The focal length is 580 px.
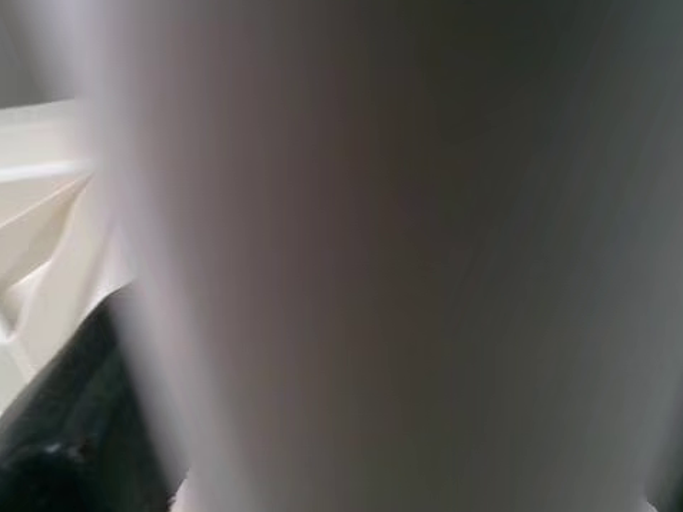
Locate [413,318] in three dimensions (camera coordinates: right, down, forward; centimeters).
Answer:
(0.6, 0.5, 4.8)

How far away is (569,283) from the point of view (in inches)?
1.87

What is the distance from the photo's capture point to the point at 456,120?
0.04 m

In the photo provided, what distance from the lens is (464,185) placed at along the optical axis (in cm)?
4.2

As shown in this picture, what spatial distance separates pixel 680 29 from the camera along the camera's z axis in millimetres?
42

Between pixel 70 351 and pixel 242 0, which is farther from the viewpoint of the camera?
pixel 70 351

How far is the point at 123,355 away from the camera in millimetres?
63

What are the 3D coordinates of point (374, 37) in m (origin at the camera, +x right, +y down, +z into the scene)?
(0.002, -0.015, 0.038)

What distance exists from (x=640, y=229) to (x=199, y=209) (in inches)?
1.47

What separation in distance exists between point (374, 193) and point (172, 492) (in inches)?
1.89

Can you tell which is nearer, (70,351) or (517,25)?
(517,25)

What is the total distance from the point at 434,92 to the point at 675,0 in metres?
0.02

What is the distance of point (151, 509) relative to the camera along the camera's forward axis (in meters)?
0.06

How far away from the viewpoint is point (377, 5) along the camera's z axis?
0.04 metres

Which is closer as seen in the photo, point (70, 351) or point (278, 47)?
point (278, 47)

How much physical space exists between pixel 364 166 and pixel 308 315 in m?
0.01

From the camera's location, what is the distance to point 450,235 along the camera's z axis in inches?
1.74

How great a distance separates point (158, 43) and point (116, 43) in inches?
0.47

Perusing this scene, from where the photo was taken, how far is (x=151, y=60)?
0.05 metres

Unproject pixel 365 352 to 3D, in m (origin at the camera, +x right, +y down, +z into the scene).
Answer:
(0.002, 0.008, 0.050)
